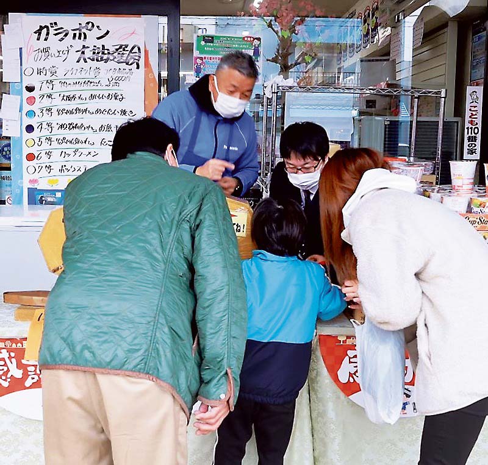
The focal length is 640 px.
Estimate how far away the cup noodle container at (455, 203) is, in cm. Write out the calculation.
Endpoints: (441, 202), (469, 202)
Actual size: about 10.3 cm
Apparent size = 469 - 441 = 28 px
Distance = focal length * actual size / apparent size = 640 * 10.3 / 28 = 235.4 cm
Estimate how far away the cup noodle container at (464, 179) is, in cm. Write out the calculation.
Endpoints: (463, 160), (463, 193)
Actual size: about 12.9 cm
Apparent size = 193 - 160 = 33 px
Distance = focal length * actual size / apparent size = 640 * 12.9 / 33 = 250.2 cm
